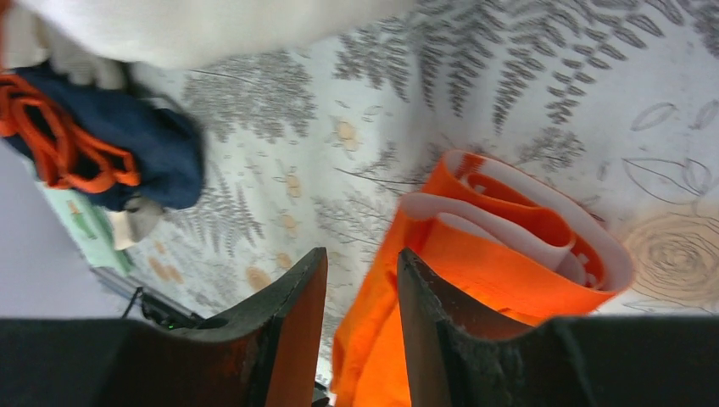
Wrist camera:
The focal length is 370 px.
Query: If someone blew on the floral cloth @ (565,86) from the side facing the middle of the photo, which way would it drift in the image, left or right? Answer in JSON.
Result: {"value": "right"}
Query: Which way, left or right, should the robot turn its wrist to bring the floral cloth @ (565,86) to the middle of the picture? Answer in JSON.
Result: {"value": "right"}
Query: If the orange cloth @ (500,233) swapped spots with whatever lies at the centre of the frame, would the centre item head right or left? Answer in JSON.
Result: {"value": "right"}
